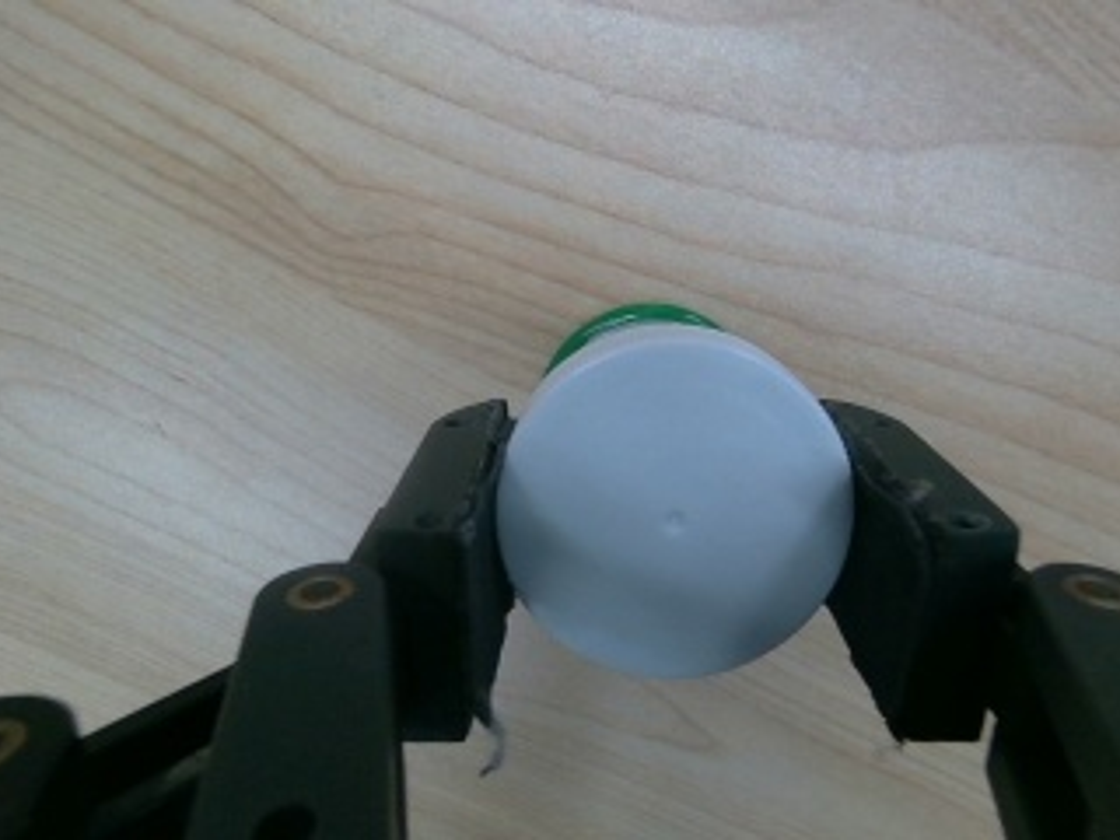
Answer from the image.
Planning a pinch grasp: is the small bottle seen at (677,481) narrower than the 0.8 inches finger gap?
Options: Yes | No
-> No
What's the z-distance of the small bottle seen at (677,481) from the camera?
Options: 4.7 inches | 3.3 inches
-> 3.3 inches
